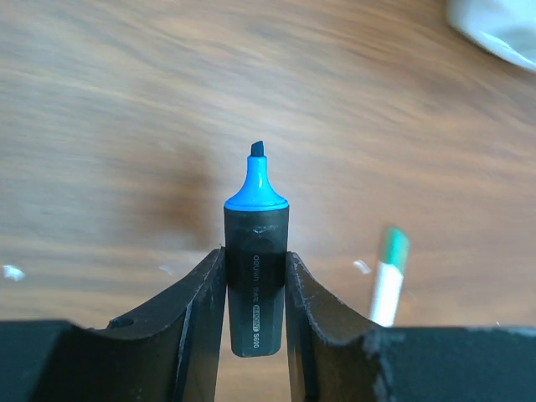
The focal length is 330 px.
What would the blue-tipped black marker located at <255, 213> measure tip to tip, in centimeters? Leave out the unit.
9.7

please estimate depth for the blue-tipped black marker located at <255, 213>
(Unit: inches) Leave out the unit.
5.1

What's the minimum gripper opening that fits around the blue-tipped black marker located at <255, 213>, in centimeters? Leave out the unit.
2.6

